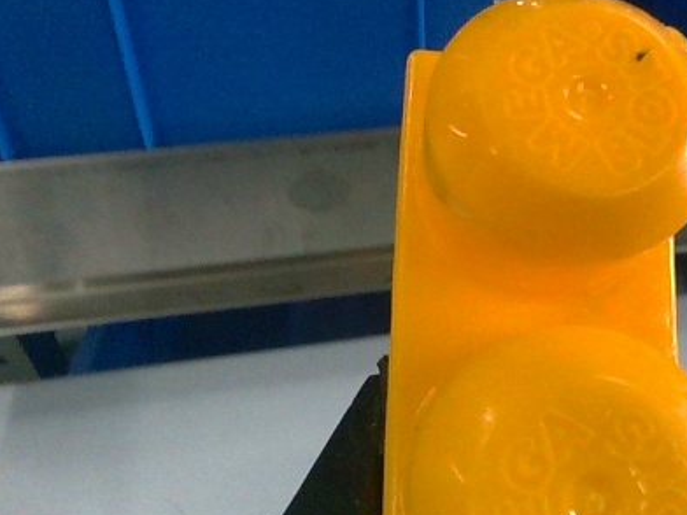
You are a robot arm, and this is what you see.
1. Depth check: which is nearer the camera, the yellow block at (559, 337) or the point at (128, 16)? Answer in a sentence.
It's the yellow block at (559, 337).
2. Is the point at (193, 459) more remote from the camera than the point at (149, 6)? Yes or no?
Yes.
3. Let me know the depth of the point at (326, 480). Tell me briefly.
About 7 centimeters.
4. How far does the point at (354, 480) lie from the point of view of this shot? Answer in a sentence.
Its depth is about 7 centimeters.
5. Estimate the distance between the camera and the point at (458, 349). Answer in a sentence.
The depth is 7 centimeters.
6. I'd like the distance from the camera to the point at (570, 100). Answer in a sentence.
Its depth is about 6 centimeters.
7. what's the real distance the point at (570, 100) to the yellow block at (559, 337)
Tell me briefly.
Straight line: 2 centimeters.
